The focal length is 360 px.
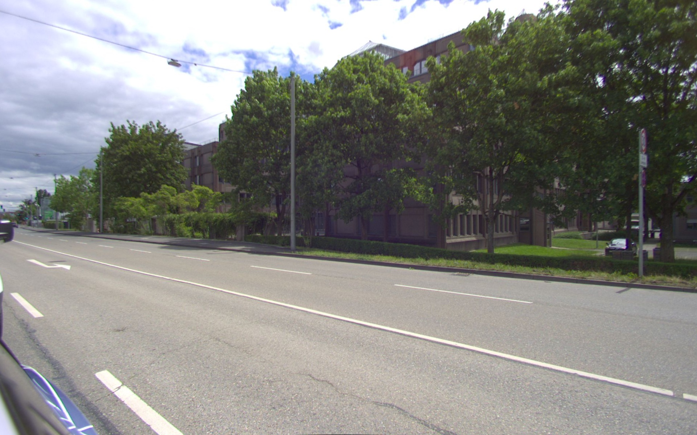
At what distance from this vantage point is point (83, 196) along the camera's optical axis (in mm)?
58825

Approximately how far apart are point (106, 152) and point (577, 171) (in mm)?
52874

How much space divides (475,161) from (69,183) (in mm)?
65108

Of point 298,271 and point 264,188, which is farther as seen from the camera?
point 264,188

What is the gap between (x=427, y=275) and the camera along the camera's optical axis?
35.0ft

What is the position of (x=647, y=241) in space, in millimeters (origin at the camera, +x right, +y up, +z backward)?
(34809, -2850, -41416)

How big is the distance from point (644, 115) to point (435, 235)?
49.9 ft

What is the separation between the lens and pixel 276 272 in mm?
10959

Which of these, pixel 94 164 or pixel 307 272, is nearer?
pixel 307 272

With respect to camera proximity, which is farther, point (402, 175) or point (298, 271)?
point (402, 175)

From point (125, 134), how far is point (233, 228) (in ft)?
84.5

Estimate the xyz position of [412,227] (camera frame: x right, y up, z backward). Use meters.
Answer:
(5.64, -0.92, -29.45)

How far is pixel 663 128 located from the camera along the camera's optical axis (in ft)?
51.4

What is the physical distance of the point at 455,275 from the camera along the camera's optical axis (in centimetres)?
1042

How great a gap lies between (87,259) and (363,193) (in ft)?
45.5

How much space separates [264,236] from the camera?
31224 millimetres

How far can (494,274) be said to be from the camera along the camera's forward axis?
1040cm

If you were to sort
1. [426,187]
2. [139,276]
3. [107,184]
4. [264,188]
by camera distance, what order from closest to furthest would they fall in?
[139,276] → [426,187] → [264,188] → [107,184]

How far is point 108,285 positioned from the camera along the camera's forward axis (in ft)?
28.3

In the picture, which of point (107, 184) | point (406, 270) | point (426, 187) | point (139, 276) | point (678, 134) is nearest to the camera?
point (139, 276)

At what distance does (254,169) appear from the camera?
24.4 metres

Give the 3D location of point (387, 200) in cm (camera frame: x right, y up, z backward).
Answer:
(253, 88, -2056)

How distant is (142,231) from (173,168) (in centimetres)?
1401
